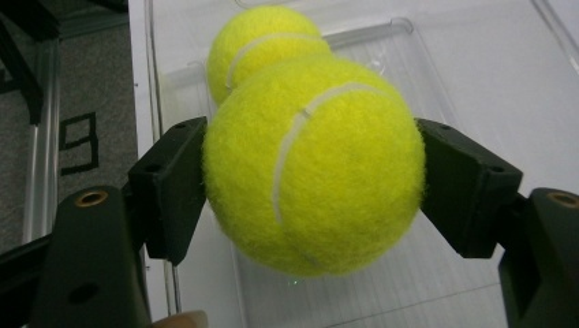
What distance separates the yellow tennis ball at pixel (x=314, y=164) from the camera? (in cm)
Depth: 7.5 centimetres.
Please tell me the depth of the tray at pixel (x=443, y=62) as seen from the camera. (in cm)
It's about 19.9 centimetres away.
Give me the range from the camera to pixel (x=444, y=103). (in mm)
187 millimetres or so.
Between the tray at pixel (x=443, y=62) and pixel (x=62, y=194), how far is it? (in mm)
Around 1063 millimetres.
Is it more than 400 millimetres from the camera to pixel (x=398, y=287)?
nope
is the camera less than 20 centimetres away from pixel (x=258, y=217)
yep
